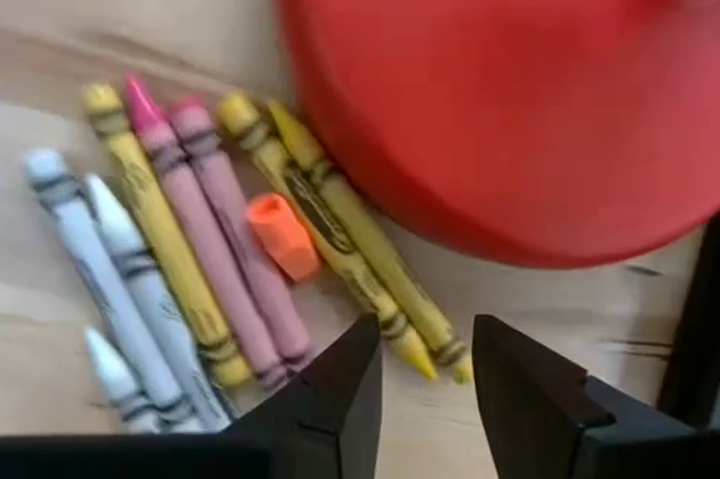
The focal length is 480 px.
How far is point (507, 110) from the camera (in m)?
0.111
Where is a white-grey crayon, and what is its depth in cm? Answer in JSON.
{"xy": [137, 412], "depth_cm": 12.0}
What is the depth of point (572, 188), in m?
0.116
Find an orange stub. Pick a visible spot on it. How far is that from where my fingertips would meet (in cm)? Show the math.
Where the fingertips would meet: pixel (435, 333), depth: about 10.9 cm
Orange stub: pixel (281, 232), depth: about 11.8 cm
Forward = object depth - fingertip depth = 11.8 - 10.9 = 0.9 cm
Right of the fingertips: about -3.7 cm
Down from the fingertips: about -2.3 cm
Straight-line distance = sqrt(forward^2 + right^2 + down^2) = sqrt(0.9^2 + (-3.7)^2 + (-2.3)^2) = 4.4 cm
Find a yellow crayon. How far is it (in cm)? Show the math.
Position in the image: (153, 213)
Edges: (93, 85), (235, 385)
Apparent span = sqrt((235 - 93)^2 + (385 - 85)^2) = 332 px
Actual span: about 8.1 cm
Depth = focal length * actual span / apparent span = 480 * 8.1 / 332 = 11.7 cm
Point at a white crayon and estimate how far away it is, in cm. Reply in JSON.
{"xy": [124, 243], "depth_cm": 11.5}
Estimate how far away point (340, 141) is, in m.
0.115
